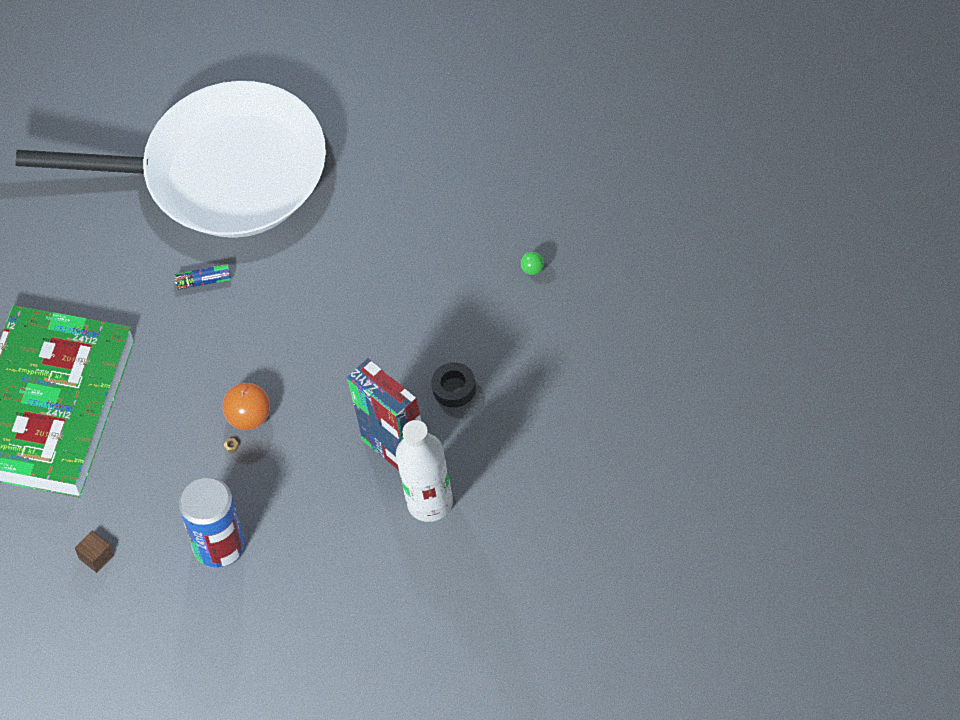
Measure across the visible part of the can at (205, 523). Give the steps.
Real size ≈ 6.6 cm
Endpoints: (186, 530), (237, 514)
Size in pixels = √((237 - 186)² + (530 - 514)²) = 53 px
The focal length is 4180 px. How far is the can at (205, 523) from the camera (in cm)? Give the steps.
Depth = focal length · real size / size in pixels = 4180 · 6.6 / 53 = 520.5 cm
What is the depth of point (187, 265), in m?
5.43
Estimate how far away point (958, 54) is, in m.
5.49
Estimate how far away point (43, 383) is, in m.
5.32
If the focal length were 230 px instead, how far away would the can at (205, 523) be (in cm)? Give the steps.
Depth = focal length · real size / size in pixels = 230 · 6.6 / 53 = 28.6 cm
